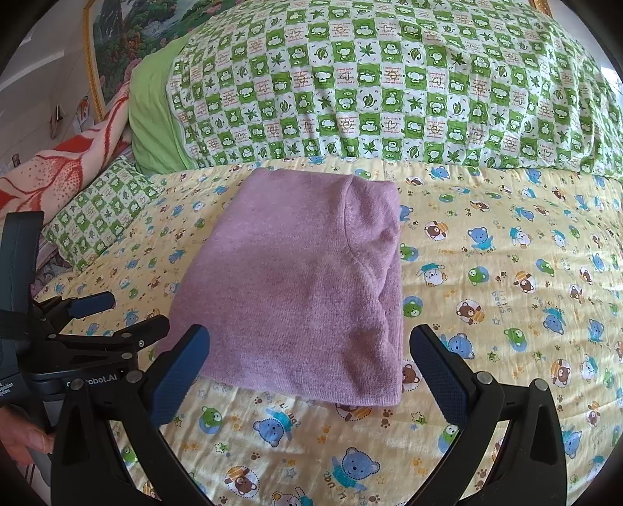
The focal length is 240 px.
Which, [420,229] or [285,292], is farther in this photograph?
[420,229]

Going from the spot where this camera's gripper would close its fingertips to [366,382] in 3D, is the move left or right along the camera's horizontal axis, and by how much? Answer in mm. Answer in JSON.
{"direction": "right", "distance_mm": 37}

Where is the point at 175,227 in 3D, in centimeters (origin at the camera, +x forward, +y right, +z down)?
(43.5, -27.3, -6.1)

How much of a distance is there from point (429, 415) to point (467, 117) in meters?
0.450

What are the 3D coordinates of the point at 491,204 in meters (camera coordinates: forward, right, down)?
(0.276, 0.272, -0.078)

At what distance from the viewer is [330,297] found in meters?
0.191

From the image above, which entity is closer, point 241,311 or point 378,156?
point 241,311

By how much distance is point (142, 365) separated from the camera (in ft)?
0.734

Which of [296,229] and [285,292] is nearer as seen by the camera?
[285,292]

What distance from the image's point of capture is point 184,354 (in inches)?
3.18

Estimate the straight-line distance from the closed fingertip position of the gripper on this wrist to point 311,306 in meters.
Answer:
0.064

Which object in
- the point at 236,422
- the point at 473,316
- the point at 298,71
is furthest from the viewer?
the point at 298,71

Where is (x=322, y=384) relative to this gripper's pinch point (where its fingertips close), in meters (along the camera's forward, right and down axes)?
(0.023, 0.009, 0.054)

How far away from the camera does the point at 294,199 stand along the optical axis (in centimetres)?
31.8

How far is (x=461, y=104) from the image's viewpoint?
0.974 feet

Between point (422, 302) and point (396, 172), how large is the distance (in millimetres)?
252

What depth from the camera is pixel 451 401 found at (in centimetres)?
6.3

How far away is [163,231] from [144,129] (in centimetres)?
38.7

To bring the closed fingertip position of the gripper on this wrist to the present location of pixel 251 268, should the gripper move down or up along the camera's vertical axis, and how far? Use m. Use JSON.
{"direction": "up", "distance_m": 0.025}

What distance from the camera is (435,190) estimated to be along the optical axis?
13.18 inches

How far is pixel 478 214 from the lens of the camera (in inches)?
10.59

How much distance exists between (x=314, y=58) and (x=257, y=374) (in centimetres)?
47.4

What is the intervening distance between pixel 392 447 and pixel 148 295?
1.258ft

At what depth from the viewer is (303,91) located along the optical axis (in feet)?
1.211

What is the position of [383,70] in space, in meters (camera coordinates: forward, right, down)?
(0.306, 0.129, -0.323)

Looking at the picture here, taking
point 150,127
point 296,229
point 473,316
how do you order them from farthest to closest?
point 150,127 > point 296,229 > point 473,316

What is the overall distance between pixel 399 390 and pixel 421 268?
6.48 inches
